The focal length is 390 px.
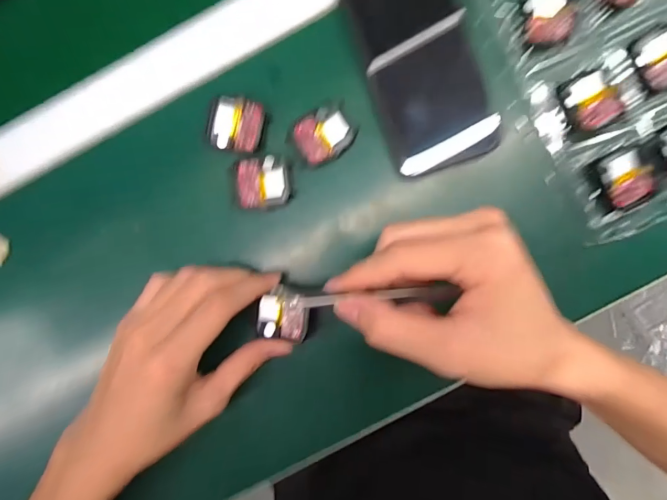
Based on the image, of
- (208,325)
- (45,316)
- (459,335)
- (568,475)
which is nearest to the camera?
(459,335)

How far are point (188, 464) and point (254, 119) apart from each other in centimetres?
30.9

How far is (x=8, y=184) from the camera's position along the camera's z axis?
31.6cm

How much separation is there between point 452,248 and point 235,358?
0.544 ft

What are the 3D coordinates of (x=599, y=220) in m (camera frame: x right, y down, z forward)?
(0.195, -0.021, 0.284)

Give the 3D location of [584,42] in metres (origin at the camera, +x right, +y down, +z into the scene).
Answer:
(0.183, -0.151, 0.281)

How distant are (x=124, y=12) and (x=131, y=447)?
110.9cm

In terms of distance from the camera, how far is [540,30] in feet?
0.917

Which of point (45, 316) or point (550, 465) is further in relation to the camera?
point (45, 316)

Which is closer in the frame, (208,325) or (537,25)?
(208,325)

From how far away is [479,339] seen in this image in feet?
0.632

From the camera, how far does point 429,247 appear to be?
192 mm

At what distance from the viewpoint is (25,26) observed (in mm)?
1064

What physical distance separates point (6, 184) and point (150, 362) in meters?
0.223

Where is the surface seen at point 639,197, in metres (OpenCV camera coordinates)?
(0.220, -0.038, 0.278)

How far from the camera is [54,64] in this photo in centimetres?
115.4

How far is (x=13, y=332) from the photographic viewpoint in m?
0.475

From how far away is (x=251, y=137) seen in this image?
0.947 ft

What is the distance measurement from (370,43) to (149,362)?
260 mm

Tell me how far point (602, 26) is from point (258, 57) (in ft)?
0.842

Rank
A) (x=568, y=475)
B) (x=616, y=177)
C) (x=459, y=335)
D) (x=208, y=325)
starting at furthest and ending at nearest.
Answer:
(x=568, y=475) → (x=616, y=177) → (x=208, y=325) → (x=459, y=335)

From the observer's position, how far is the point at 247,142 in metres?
0.289

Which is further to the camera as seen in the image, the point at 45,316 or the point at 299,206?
the point at 45,316
